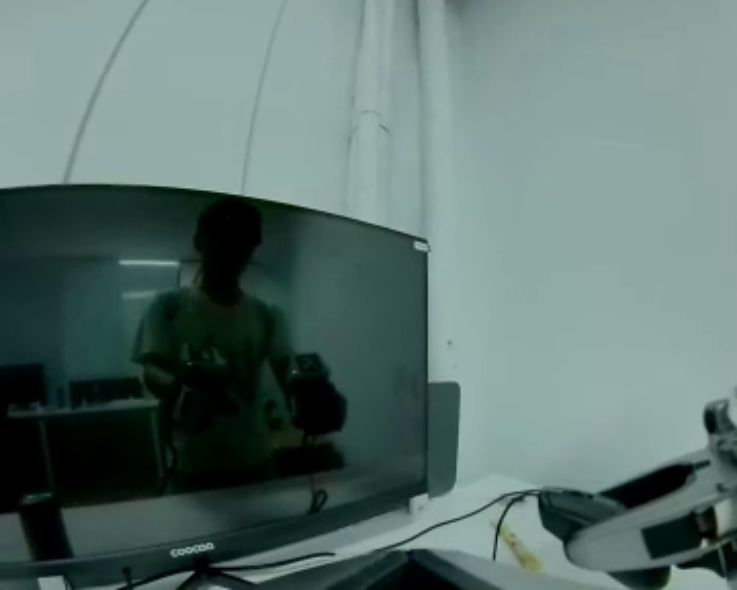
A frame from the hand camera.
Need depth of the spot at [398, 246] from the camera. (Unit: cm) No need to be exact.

41 cm

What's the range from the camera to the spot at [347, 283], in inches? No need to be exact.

14 in

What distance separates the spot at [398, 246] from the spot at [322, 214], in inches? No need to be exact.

4 in

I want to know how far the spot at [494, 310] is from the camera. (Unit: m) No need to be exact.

0.81 m

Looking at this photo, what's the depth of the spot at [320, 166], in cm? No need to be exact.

66 cm

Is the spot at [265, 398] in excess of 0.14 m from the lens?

Yes

